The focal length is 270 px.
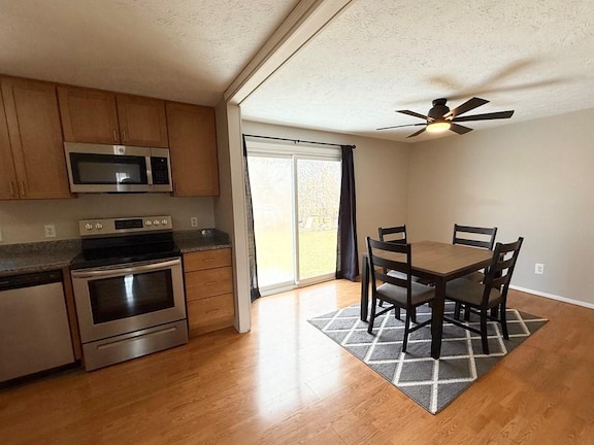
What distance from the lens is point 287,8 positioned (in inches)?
53.8

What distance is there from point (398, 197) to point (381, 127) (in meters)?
1.62

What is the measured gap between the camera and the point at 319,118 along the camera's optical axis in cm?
332

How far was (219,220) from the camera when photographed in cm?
303

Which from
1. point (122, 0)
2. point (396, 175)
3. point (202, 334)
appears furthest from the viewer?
point (396, 175)

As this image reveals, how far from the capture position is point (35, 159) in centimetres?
220

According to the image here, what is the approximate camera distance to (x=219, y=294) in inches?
106

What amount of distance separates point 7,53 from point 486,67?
10.4ft

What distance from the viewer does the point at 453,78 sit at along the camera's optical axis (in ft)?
7.03

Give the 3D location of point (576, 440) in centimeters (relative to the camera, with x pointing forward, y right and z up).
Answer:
(140, 157, -123)

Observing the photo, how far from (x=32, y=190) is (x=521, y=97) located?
4.36 meters

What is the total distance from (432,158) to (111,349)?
4984 millimetres

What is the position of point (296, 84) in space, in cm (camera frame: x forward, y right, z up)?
(229, 0, 115)

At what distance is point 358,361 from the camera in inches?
85.7

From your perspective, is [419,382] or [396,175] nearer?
[419,382]

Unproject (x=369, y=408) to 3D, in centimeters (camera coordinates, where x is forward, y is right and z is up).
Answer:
(169, 48, -122)

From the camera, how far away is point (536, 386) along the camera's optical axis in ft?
5.90

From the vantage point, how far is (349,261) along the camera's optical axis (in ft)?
14.0

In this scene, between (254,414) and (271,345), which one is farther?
(271,345)

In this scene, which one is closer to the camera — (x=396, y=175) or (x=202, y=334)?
(x=202, y=334)

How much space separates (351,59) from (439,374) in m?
2.39

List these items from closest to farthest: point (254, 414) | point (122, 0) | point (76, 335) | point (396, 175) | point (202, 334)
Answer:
point (122, 0), point (254, 414), point (76, 335), point (202, 334), point (396, 175)

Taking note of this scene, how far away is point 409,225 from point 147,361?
4523 mm
